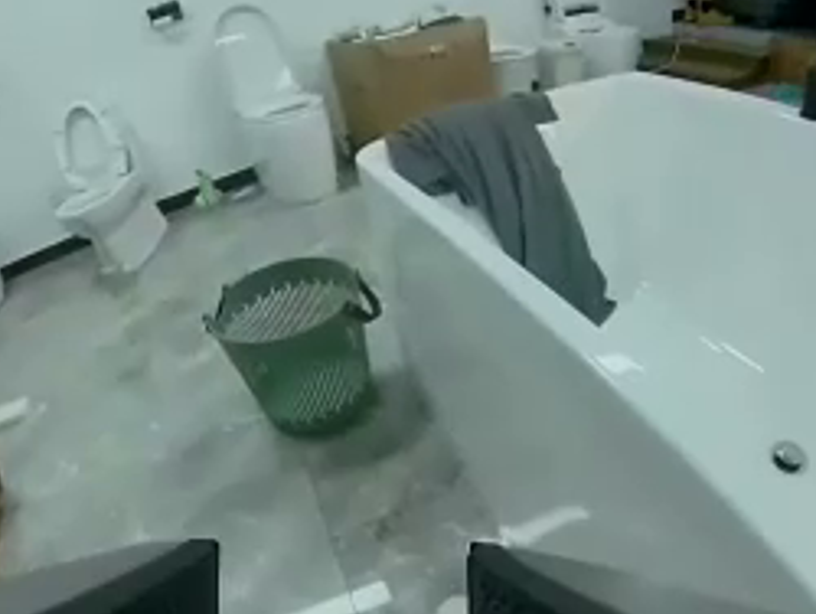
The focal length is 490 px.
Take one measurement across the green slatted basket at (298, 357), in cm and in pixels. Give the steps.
Real size: about 43.6 cm
Opposite edges: (260, 268), (362, 416)
Apparent size = sqrt((362 - 260)^2 + (416 - 268)^2) = 180 px
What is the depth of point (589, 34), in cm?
257.7
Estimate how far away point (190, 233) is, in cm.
241.3
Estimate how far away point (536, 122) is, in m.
0.96
